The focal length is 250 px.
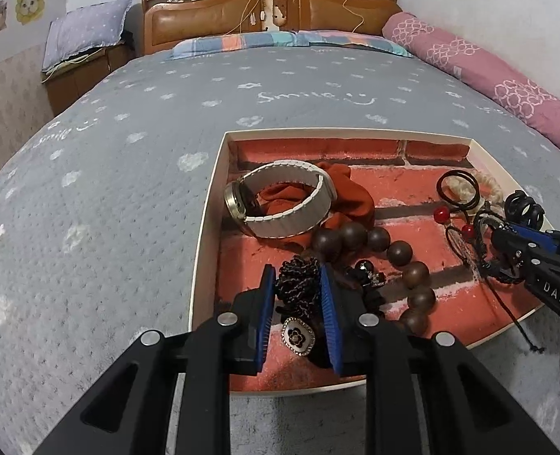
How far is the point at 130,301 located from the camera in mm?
157

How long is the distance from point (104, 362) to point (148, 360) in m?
0.115

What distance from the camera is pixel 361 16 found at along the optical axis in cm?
115.2

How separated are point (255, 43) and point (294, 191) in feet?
3.820

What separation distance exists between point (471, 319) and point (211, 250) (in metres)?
0.194

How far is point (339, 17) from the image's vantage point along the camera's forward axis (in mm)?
1169

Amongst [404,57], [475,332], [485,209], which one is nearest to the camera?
[475,332]

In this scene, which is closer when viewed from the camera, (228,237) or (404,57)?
(228,237)

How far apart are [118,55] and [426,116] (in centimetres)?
166.9

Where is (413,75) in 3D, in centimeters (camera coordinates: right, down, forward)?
(45.7, -52.5, 67.4)

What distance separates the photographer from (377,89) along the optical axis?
1.658 feet

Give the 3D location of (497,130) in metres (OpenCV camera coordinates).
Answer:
(0.488, -0.211, 0.381)

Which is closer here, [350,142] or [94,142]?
[350,142]

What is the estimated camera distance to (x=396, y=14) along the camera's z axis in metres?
1.063

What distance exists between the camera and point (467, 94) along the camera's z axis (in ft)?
1.907

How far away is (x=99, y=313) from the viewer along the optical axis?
0.482 feet

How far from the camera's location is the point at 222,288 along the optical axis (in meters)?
0.165

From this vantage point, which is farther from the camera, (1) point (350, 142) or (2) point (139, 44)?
(2) point (139, 44)

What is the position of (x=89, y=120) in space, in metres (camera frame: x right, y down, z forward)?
(-0.454, -0.236, 0.429)

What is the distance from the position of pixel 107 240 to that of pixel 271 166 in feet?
0.541

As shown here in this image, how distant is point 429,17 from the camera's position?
0.946 meters

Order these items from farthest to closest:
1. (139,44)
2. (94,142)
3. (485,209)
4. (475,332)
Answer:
1. (139,44)
2. (94,142)
3. (485,209)
4. (475,332)
